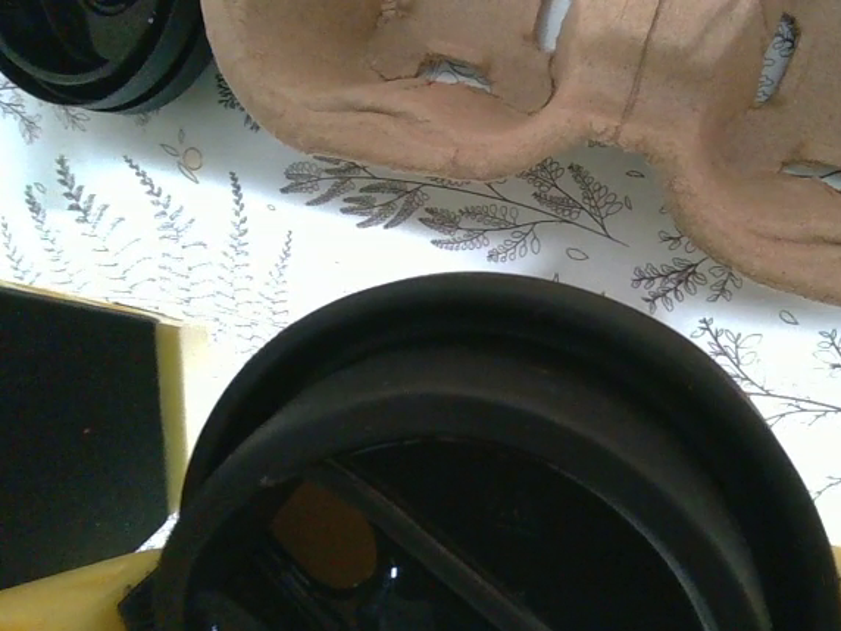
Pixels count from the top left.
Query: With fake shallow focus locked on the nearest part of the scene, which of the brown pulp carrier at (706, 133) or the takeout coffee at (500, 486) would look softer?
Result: the brown pulp carrier
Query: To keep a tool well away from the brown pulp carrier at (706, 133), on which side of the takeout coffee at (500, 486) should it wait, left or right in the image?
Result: left
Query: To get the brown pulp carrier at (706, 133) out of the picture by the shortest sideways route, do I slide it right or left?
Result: right
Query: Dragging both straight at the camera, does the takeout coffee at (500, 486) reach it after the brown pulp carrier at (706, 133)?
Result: no
